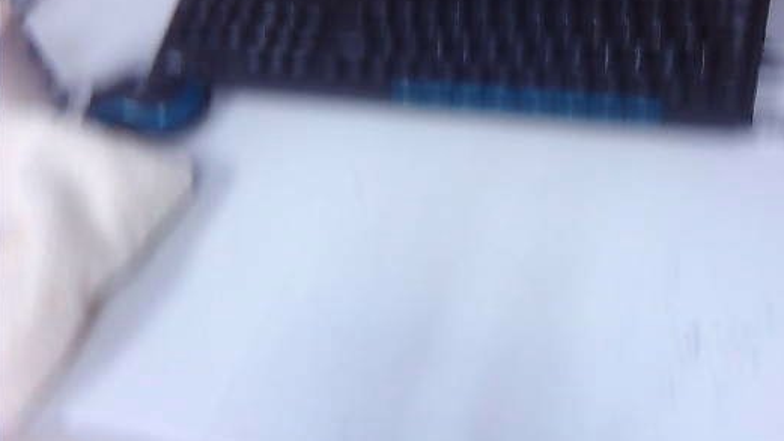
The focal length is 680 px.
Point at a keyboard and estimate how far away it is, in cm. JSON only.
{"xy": [623, 27], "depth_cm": 44.1}
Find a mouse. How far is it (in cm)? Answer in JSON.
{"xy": [160, 107], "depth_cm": 49.0}
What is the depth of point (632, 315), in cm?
35.6
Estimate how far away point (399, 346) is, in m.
0.37
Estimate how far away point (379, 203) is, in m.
0.44
